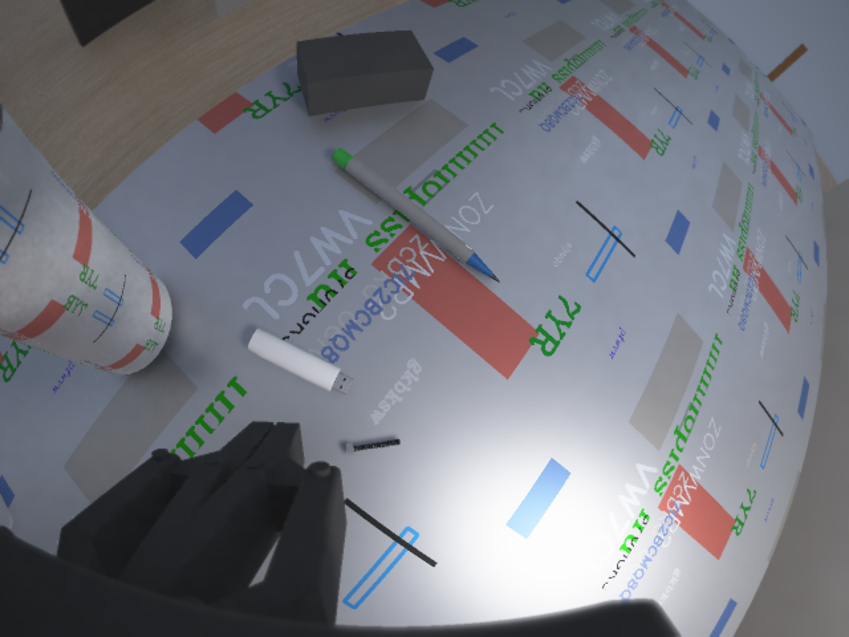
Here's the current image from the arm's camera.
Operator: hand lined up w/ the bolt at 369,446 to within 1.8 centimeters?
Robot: no
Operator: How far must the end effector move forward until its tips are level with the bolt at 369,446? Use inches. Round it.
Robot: 2 inches
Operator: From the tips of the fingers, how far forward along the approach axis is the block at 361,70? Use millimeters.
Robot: 107 millimeters
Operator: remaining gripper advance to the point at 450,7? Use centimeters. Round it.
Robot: 20 centimeters
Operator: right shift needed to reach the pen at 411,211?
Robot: yes
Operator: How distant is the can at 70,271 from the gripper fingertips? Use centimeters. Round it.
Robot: 8 centimeters
